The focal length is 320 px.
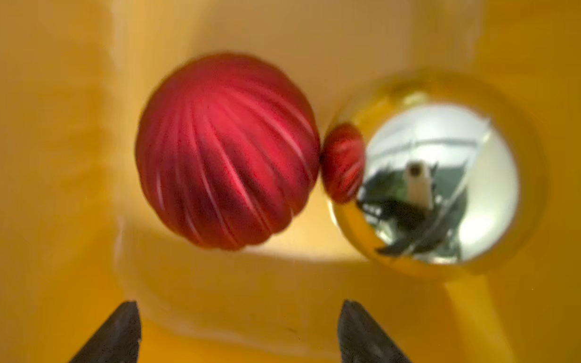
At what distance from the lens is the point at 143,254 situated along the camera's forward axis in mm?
146

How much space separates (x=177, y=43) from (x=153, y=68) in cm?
1.5

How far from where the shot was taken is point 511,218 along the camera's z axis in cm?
9.1

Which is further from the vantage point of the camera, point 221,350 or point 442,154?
point 221,350

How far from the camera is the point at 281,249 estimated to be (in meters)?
0.145

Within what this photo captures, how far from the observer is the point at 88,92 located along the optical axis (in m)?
0.112

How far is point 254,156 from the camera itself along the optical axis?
8.4cm

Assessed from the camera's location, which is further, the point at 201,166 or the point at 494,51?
the point at 494,51

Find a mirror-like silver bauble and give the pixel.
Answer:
(437, 171)

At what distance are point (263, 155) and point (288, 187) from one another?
12mm

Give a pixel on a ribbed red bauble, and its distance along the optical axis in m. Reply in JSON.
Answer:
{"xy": [228, 151], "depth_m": 0.082}

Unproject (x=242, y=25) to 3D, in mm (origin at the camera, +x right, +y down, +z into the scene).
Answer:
(-20, -59, 121)

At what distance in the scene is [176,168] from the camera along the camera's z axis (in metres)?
0.083

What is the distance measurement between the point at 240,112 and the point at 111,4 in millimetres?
88

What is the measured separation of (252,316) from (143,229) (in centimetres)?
6.3

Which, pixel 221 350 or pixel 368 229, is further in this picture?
pixel 221 350

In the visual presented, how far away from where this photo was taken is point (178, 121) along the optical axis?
3.16 inches

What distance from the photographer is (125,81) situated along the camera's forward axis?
0.126 metres

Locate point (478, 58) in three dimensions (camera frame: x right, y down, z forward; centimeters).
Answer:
(6.6, -4.2, 12.4)
